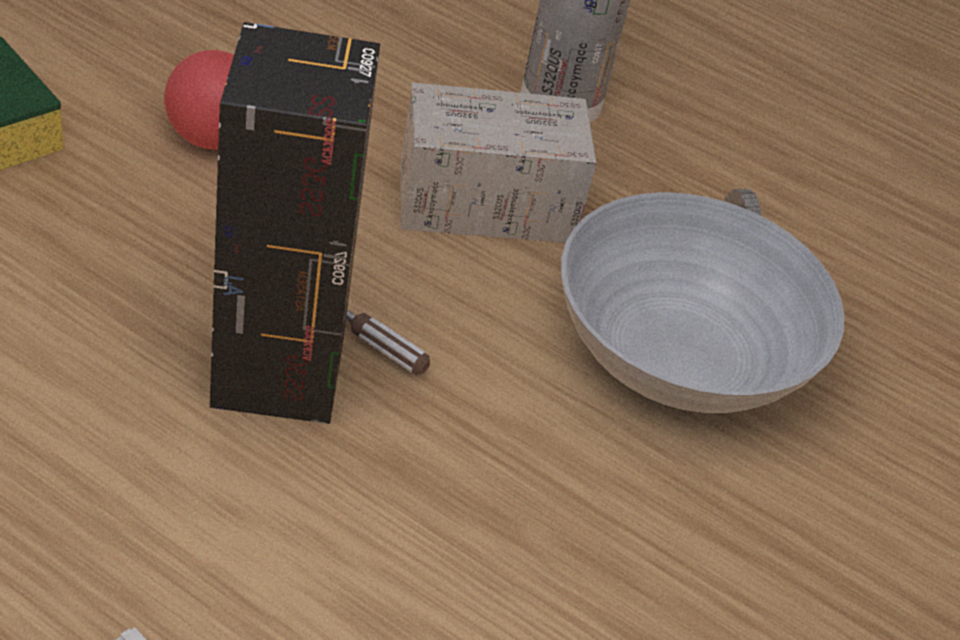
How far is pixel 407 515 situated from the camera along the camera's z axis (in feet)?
2.630

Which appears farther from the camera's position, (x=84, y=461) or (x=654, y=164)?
(x=654, y=164)

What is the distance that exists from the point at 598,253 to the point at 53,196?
35.5 cm

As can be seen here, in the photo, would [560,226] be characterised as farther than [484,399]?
Yes

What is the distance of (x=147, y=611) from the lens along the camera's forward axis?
0.734m

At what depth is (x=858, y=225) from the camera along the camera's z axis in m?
1.048

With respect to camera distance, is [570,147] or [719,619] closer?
[719,619]

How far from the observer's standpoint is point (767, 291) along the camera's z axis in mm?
941

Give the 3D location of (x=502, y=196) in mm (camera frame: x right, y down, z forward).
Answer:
(15, -81, 952)

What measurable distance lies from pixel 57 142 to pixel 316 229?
31.1cm

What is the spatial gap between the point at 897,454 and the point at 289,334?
382mm

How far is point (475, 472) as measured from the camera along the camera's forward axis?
0.831m

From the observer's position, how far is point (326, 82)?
0.705m

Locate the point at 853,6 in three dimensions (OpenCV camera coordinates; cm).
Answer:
(32.6, -27.4, 126.6)

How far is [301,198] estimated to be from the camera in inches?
28.36

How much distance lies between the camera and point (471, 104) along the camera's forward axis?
958mm

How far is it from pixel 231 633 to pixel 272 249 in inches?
7.72
